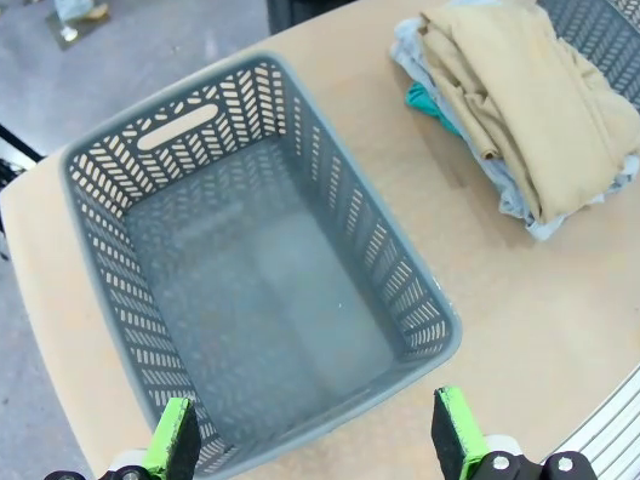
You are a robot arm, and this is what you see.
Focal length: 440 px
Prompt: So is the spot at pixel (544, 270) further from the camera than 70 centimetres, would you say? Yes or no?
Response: no

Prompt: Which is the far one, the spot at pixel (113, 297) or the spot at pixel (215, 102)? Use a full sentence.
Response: Of the spot at pixel (113, 297) and the spot at pixel (215, 102), the one sitting further away is the spot at pixel (215, 102).

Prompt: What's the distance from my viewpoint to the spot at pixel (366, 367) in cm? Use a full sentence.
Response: The distance between the lens and the spot at pixel (366, 367) is 40 centimetres.

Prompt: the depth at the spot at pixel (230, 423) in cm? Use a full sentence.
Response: Along the camera's viewing axis, the spot at pixel (230, 423) is 38 centimetres out.

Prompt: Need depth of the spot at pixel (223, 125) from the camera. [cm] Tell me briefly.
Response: The spot at pixel (223, 125) sits 43 centimetres from the camera.

